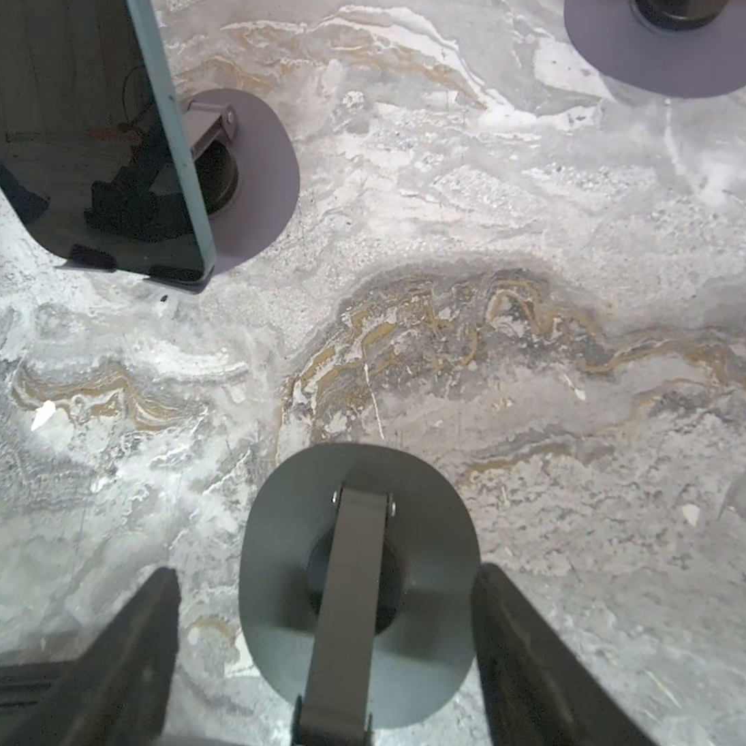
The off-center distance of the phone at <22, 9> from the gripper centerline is 7.0cm to the left.
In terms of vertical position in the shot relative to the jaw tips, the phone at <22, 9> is further up.
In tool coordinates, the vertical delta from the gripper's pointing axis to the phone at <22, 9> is 10.3cm up.
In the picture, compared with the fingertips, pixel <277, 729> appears lower.
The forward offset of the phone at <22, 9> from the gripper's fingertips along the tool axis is 5.9cm.
